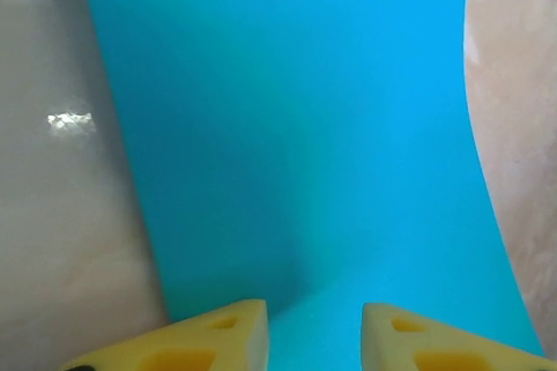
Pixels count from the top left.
The move that takes the tool tip to the teal-blue sheet at (277, 13), in its own frame, is 0.01 m to the left, 0.06 m up and 0.02 m forward.
